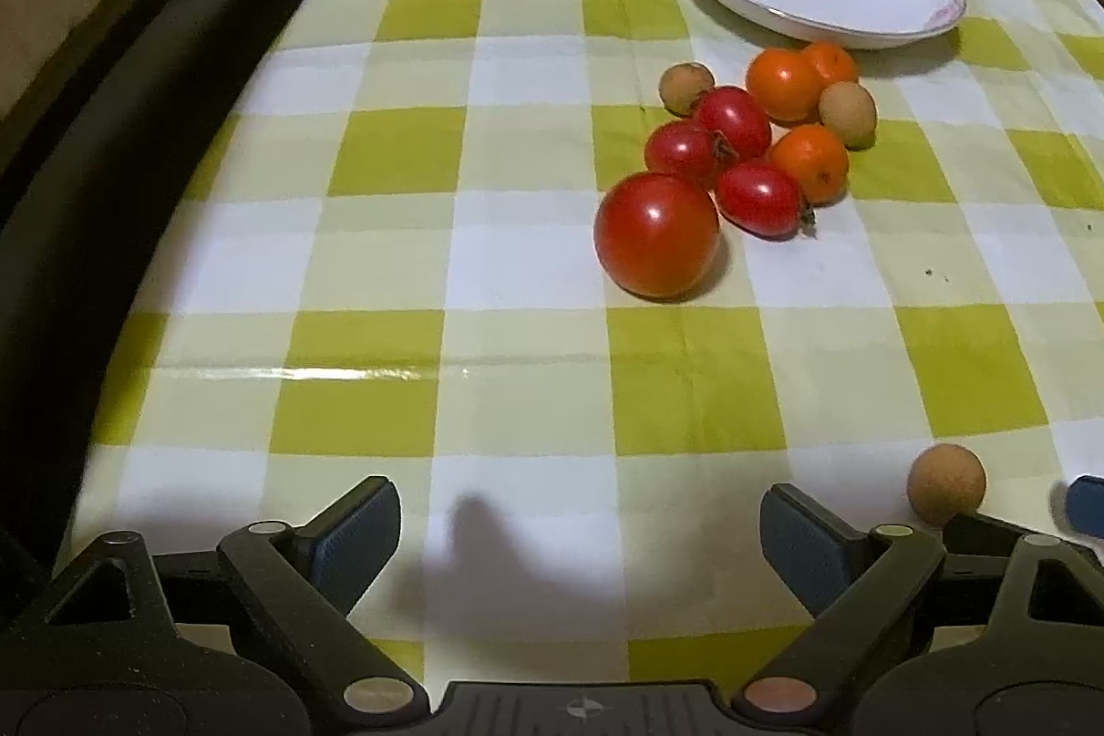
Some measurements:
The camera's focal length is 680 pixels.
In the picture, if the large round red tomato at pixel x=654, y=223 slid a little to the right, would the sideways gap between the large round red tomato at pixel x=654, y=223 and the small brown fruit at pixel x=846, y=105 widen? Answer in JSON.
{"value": "no"}
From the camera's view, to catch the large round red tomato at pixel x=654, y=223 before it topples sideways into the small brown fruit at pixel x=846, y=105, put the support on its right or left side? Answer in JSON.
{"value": "right"}
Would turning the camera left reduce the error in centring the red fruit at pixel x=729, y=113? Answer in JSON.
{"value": "no"}
